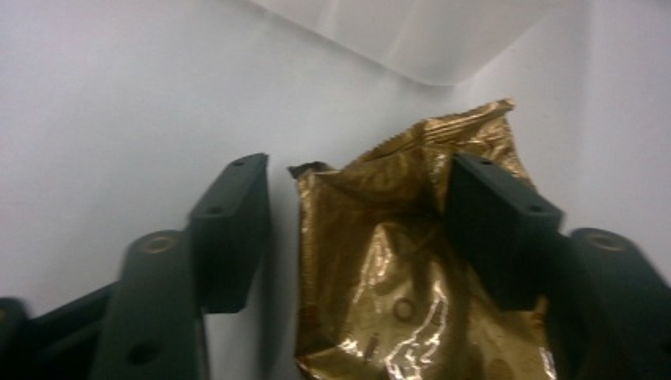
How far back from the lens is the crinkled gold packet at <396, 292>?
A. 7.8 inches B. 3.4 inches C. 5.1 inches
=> B. 3.4 inches
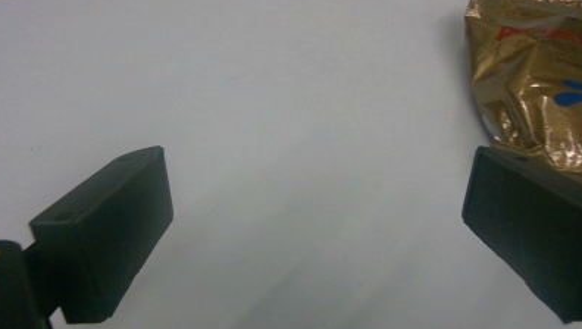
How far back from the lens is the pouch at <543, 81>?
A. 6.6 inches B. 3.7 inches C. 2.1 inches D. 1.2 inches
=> A. 6.6 inches
